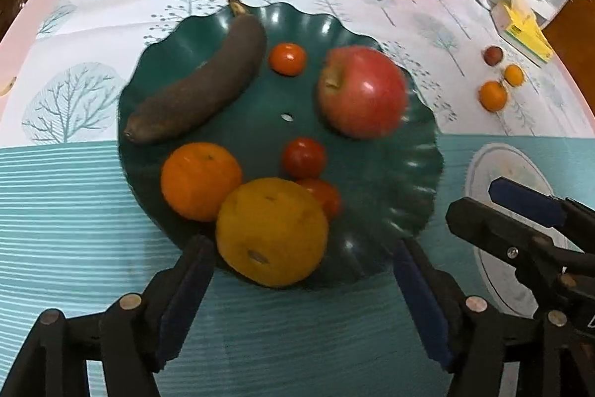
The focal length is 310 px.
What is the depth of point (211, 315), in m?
0.156
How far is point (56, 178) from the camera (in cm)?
16.2
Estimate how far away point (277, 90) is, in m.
0.235
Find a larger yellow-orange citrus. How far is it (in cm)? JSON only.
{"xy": [272, 231], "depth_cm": 12.8}
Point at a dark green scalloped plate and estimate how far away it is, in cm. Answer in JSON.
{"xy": [401, 184], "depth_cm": 21.7}
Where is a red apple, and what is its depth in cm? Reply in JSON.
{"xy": [363, 91], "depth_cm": 18.9}
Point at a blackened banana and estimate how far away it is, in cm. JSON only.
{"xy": [202, 85], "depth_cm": 18.7}
